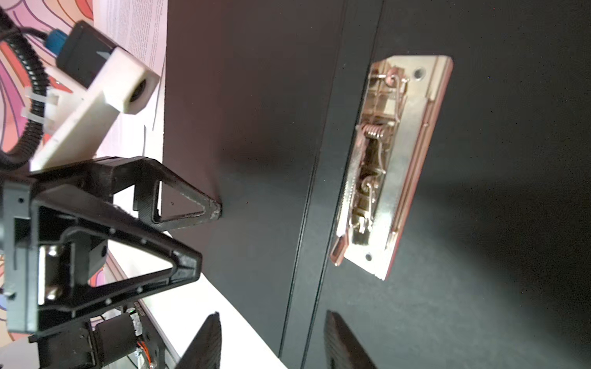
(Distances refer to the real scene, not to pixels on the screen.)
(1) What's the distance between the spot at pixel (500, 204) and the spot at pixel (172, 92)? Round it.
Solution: 30 cm
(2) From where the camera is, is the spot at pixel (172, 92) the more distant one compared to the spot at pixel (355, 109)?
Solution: yes
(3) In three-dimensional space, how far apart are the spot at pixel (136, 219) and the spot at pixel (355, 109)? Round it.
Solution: 13 cm
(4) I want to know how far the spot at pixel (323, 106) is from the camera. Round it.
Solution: 15 cm
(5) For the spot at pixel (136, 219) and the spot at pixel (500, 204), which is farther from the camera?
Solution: the spot at pixel (136, 219)
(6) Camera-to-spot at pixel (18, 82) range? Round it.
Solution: 48 cm
